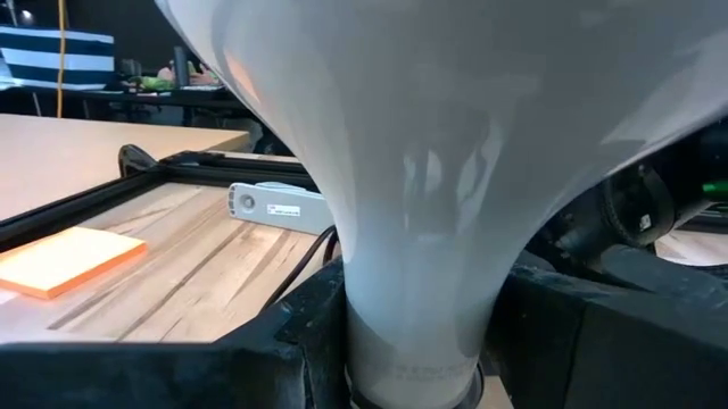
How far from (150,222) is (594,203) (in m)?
0.36

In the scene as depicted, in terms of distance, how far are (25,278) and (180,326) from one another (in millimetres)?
121

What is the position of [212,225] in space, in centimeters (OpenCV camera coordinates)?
(-14.7, 1.7, 34.8)

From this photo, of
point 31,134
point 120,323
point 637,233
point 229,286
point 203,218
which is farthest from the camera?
point 31,134

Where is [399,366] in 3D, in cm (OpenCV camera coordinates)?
(0.7, 3.4, 7.8)

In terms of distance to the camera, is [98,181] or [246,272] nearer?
[246,272]

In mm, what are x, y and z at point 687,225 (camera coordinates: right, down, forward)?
(360, 20, 409)

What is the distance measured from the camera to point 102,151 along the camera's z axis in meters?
0.58

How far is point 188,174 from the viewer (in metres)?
0.46

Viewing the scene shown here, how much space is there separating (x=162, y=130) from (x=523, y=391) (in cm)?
84.0

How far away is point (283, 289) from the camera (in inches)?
10.34

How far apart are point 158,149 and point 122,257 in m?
0.39

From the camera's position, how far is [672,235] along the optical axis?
0.39 metres

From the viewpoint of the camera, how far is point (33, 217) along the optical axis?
30.6 centimetres

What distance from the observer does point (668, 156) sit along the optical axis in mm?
169

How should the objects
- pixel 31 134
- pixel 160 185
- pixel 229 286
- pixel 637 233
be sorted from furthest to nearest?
pixel 31 134 → pixel 160 185 → pixel 229 286 → pixel 637 233

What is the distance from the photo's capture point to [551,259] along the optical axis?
0.534ft

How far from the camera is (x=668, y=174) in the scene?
171 mm

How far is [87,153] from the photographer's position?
55.9 cm

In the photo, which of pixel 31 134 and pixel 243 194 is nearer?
pixel 243 194

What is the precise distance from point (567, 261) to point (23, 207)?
482 mm

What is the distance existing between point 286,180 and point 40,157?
384 millimetres

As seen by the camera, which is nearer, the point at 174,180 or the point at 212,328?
the point at 212,328
